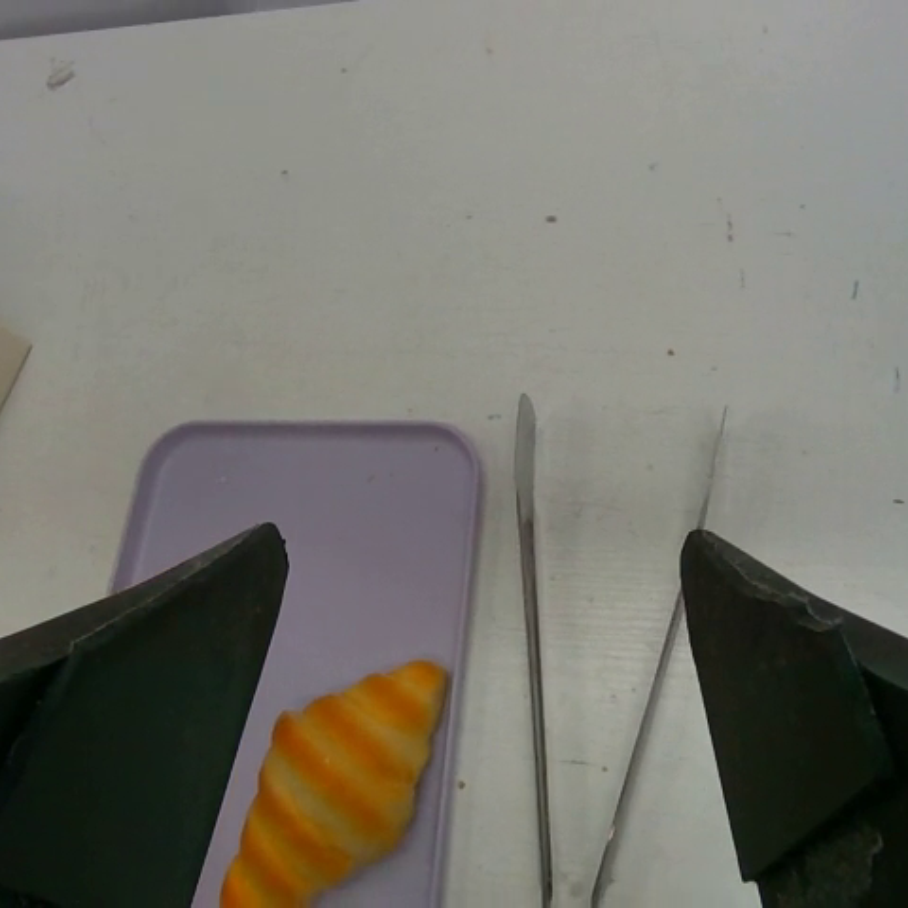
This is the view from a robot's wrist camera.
[INFO] gripper advance needed to reach the croissant: 0.9 cm
[INFO] gripper advance needed to reach the tray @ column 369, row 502: 17.6 cm
[INFO] the tray horizontal side vs hand: left
